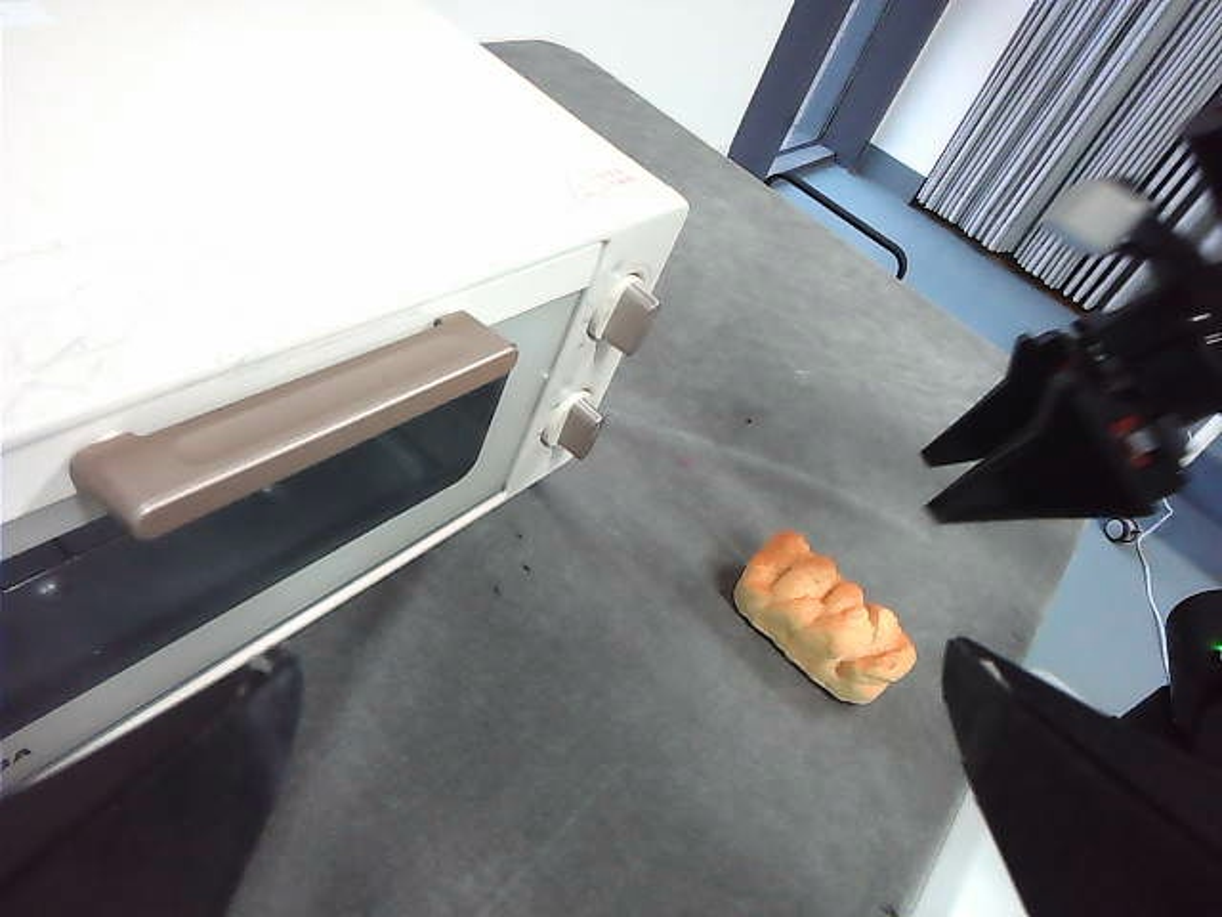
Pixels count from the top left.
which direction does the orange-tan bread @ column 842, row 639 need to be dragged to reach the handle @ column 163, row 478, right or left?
left
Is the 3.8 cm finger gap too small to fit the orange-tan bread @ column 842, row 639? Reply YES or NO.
YES
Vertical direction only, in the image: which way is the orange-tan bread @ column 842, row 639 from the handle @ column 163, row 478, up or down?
down
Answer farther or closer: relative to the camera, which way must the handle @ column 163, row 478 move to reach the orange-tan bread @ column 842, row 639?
farther
